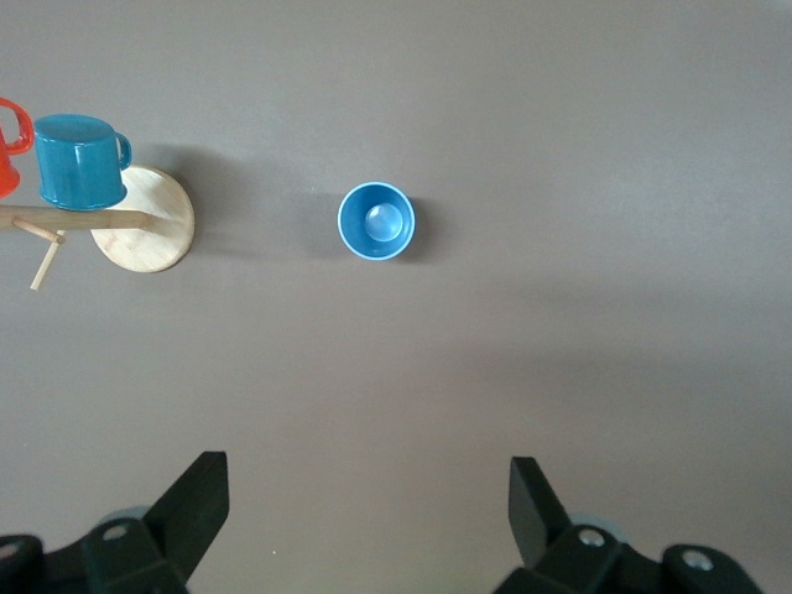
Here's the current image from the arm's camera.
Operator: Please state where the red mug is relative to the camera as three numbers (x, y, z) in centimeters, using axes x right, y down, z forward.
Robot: (-28.8, -9.3, 35.1)
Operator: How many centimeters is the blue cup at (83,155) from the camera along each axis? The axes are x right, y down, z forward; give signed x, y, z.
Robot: (-29.1, -13.5, 43.6)
